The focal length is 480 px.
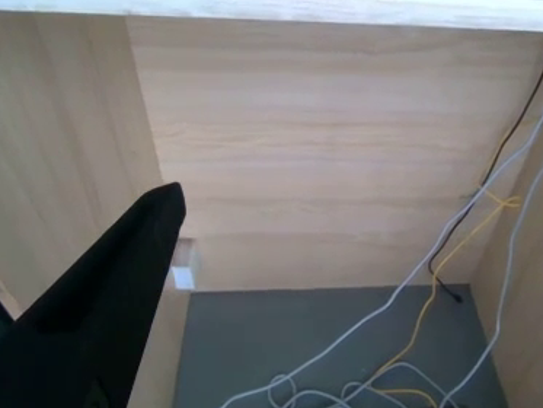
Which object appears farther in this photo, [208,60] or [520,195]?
[520,195]

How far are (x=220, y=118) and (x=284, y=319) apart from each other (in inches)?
20.75

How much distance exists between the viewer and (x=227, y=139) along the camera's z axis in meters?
0.892

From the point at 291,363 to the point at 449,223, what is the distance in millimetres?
472

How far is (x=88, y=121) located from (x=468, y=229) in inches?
31.83

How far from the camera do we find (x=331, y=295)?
3.915 ft

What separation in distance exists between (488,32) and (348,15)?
2.031 feet

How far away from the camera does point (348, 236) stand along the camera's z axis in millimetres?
1081

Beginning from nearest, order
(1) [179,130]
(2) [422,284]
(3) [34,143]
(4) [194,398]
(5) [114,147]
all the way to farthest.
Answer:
(3) [34,143], (5) [114,147], (1) [179,130], (4) [194,398], (2) [422,284]

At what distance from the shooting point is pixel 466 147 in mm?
907

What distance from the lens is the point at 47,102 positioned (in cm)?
52.1

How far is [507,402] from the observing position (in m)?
1.008

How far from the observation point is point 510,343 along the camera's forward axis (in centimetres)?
99.3

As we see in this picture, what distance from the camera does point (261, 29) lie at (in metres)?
0.756

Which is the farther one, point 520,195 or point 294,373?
point 294,373

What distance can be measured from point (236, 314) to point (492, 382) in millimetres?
611

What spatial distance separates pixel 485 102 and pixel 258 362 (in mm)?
722

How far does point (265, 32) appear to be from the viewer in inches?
29.78

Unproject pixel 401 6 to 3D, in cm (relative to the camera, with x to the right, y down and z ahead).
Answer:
(6.6, -10.0, 24.3)

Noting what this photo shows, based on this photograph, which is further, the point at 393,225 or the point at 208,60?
the point at 393,225

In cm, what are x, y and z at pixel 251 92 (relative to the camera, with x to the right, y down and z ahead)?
(-2.9, -18.3, 82.7)

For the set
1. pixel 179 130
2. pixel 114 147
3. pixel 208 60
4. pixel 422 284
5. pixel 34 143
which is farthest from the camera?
pixel 422 284

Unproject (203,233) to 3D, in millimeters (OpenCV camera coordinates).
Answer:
(-138, 66, 1063)
